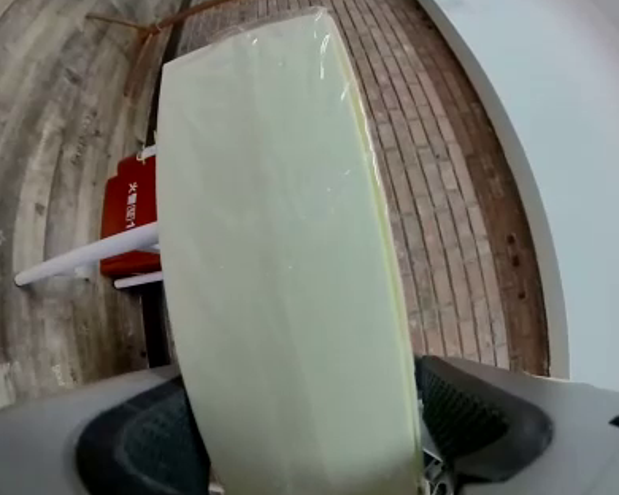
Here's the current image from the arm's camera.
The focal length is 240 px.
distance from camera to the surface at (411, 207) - 73.8 cm
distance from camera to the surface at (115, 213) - 66.5 cm
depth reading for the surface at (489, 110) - 67.6 cm
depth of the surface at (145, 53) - 95.2 cm
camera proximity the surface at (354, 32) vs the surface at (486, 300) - the surface at (486, 300)
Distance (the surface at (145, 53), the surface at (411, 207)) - 156.8 cm
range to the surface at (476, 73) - 67.0 cm
